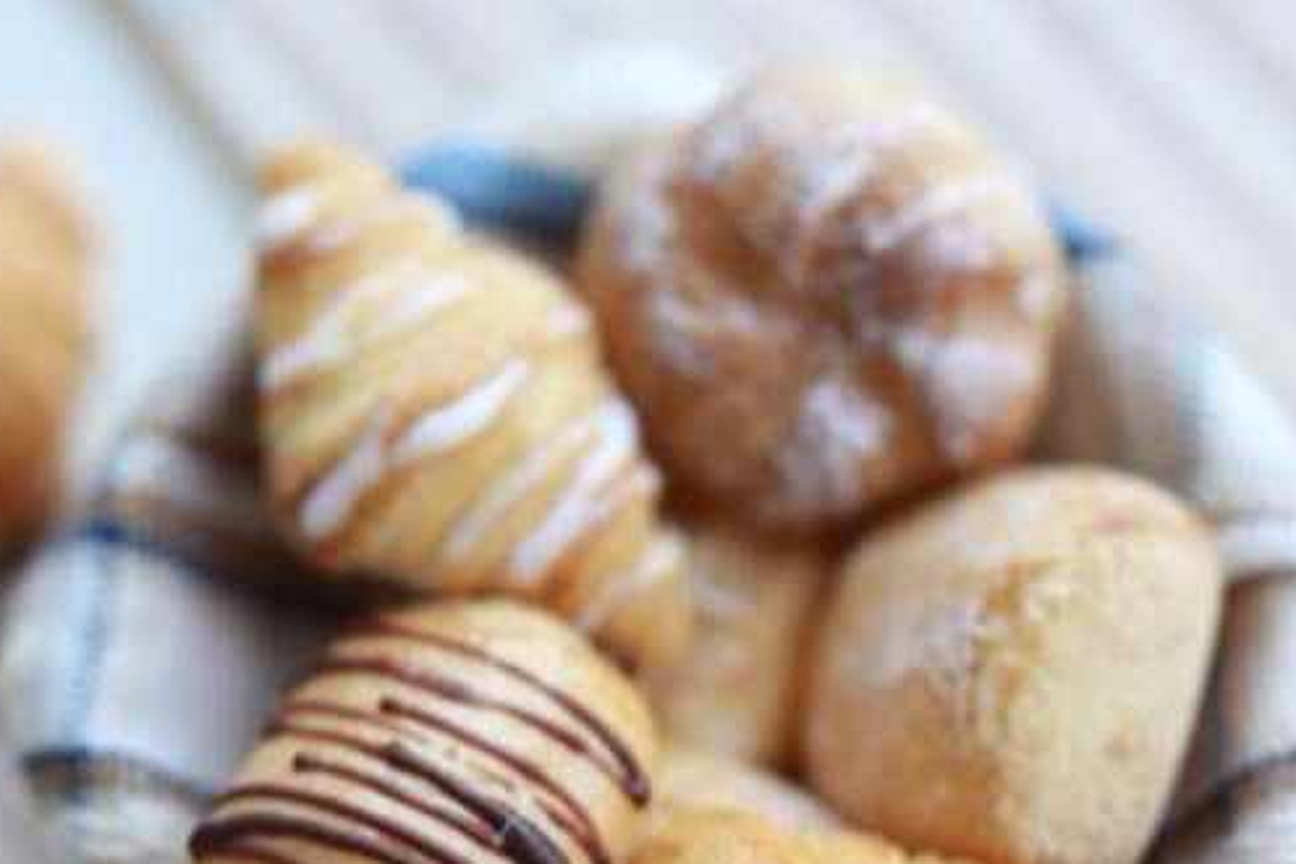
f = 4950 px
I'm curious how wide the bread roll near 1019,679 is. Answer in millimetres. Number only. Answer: 12
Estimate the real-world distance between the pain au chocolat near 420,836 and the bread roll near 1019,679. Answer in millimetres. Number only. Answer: 19
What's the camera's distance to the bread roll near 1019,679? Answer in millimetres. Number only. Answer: 147
